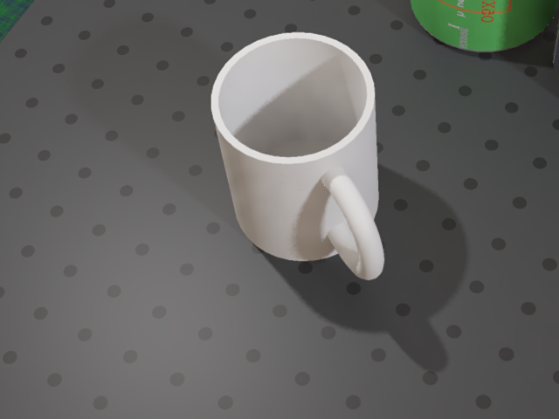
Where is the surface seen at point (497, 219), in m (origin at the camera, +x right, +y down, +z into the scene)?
(0.098, 0.005, 0.536)

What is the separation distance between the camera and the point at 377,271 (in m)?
0.482

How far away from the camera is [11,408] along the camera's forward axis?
1.667 ft

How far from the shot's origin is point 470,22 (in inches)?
22.25

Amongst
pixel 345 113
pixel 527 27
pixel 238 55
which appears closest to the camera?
pixel 238 55

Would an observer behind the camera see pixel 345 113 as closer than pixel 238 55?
No

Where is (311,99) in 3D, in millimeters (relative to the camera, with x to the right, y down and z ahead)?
(14, -50, 536)

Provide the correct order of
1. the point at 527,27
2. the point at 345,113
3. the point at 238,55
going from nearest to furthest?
the point at 238,55 → the point at 345,113 → the point at 527,27

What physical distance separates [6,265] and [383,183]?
0.581ft

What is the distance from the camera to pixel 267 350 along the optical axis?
0.512 meters

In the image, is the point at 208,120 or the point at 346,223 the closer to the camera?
the point at 346,223

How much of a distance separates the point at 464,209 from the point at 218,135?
0.408ft

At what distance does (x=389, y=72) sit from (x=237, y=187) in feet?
0.401

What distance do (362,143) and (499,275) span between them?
0.093 m

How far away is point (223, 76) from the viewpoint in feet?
1.621

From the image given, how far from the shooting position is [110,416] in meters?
0.502

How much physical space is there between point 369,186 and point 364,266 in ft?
0.157

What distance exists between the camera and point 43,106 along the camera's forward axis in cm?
59.4

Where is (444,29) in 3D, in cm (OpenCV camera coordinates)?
(8.0, -8.8, 57.8)

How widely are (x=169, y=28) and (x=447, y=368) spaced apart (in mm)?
234

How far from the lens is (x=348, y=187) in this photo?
47.0cm

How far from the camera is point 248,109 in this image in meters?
0.528

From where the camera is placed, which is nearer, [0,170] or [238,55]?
[238,55]
